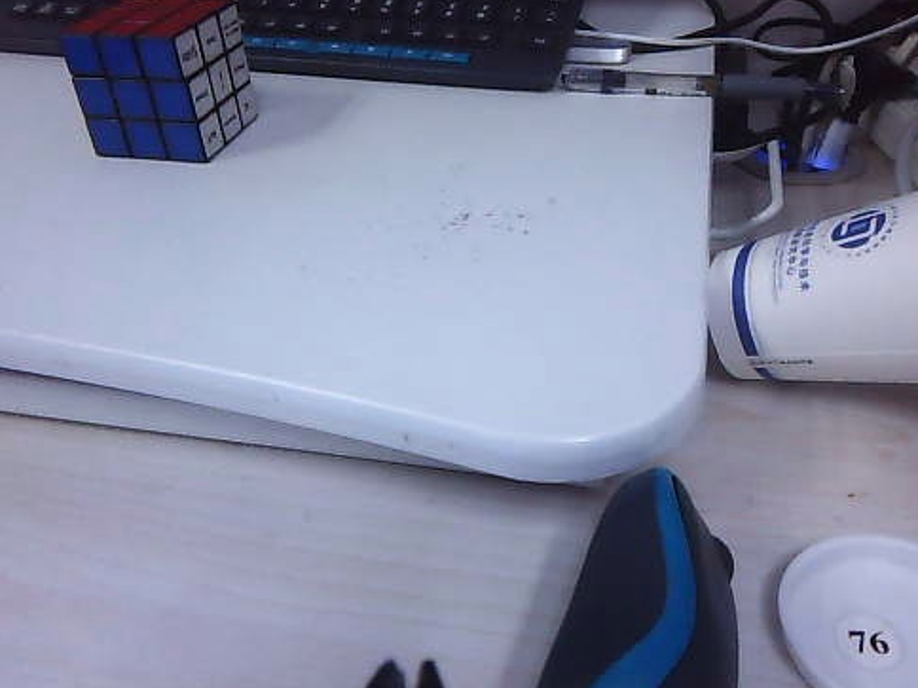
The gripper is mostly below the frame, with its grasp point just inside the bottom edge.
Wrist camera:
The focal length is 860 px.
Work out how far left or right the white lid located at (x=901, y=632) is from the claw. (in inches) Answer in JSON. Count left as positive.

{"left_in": -5.1}

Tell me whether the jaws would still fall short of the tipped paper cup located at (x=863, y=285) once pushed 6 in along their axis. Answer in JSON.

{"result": true}

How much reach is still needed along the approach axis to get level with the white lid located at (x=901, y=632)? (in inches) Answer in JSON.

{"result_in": 4.6}

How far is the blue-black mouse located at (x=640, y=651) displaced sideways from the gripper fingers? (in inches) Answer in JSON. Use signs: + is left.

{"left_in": -1.6}

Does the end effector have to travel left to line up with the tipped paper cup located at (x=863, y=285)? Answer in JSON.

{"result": false}

